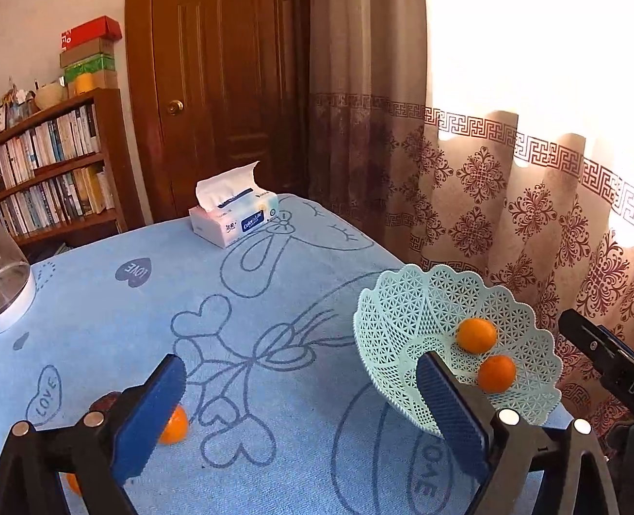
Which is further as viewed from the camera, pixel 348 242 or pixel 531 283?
pixel 531 283

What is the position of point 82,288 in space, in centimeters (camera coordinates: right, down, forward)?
(-35.5, 4.3, 34.9)

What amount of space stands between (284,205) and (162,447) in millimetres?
459

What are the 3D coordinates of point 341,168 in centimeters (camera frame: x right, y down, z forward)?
(8.8, -31.5, 103.2)

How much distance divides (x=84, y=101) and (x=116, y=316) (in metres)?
1.033

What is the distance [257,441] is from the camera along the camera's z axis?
206 millimetres

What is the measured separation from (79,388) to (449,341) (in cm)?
40.8

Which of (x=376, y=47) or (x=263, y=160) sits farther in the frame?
(x=263, y=160)

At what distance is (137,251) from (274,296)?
269 millimetres

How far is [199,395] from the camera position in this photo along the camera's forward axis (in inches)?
9.39

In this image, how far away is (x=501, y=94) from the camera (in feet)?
1.702

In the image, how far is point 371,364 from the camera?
0.236m

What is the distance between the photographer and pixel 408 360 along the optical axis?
0.902ft

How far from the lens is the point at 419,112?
845 millimetres

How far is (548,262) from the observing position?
49.3 cm

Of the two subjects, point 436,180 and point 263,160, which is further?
point 263,160

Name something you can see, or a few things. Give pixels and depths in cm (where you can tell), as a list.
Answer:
- tissue box (234, 221): 44.3 cm
- pale green lattice basket (406, 311): 31.3 cm
- blue tablecloth (284, 485): 17.5 cm
- bookshelf (42, 170)
- door (226, 88): 112.3 cm

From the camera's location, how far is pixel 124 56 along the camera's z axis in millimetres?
882
